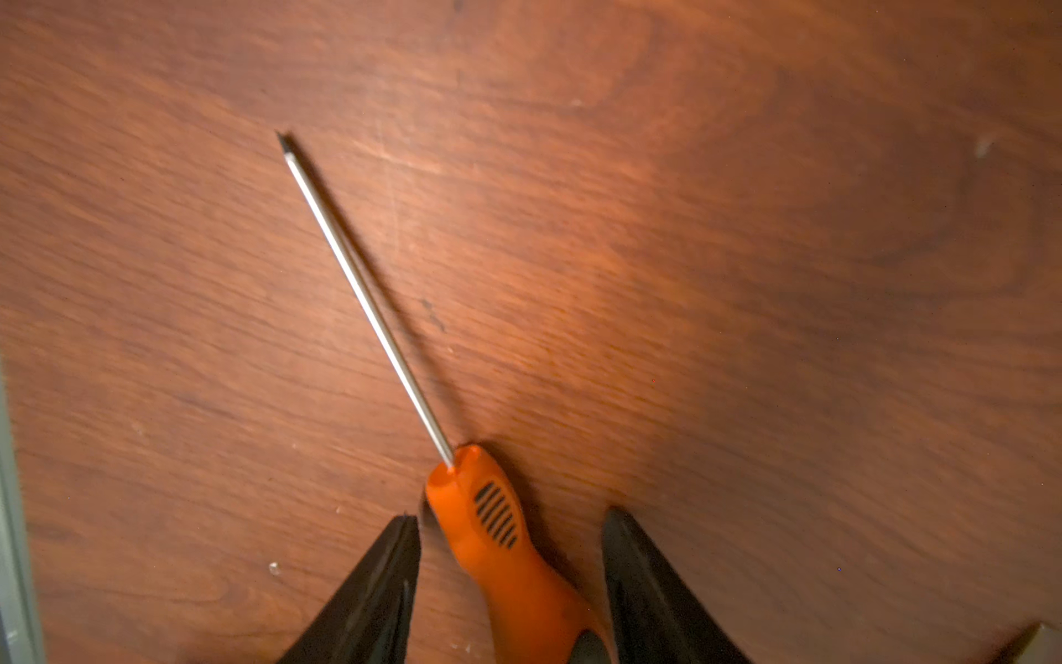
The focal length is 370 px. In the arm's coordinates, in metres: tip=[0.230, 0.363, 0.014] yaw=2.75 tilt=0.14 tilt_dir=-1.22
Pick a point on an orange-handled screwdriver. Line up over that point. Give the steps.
Orange-handled screwdriver: pixel (499, 551)
Where the gripper would land: (520, 541)
Offset right in the picture ≈ -0.004 m
Offset up in the picture ≈ 0.009 m, after correcting for the viewing angle (in raw pixels, the point is below the landing spot)
Picture right, in the arm's axes = (cos(yaw), sin(yaw)) = (cos(2.75), sin(2.75)) = (-0.924, 0.382)
Picture up, in the arm's axes = (-sin(yaw), cos(yaw)) = (-0.382, -0.924)
Move = offset right × picture right + offset up × picture up = -0.004 × (-0.924, 0.382) + 0.009 × (-0.382, -0.924) = (0.000, -0.010) m
Goal = tip + move = (0.230, 0.363) + (0.000, -0.010) = (0.230, 0.353) m
Length of the move = √(0.000² + (-0.010)²) = 0.010 m
Lined up to begin with (within 0.02 m)? 0.010 < 0.02, so yes
